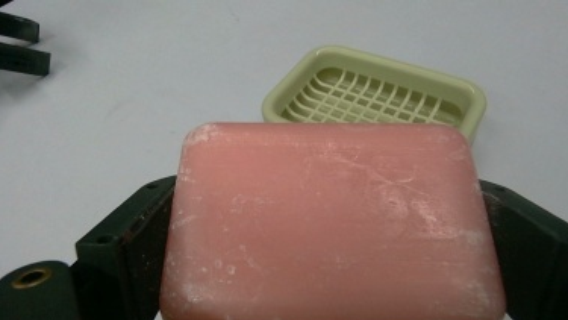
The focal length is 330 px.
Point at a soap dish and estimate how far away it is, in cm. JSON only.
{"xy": [346, 85], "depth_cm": 23.8}
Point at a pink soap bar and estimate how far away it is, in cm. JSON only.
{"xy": [330, 241], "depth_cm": 7.1}
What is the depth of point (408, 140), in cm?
8.0
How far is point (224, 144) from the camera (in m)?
0.081
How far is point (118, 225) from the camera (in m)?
0.069
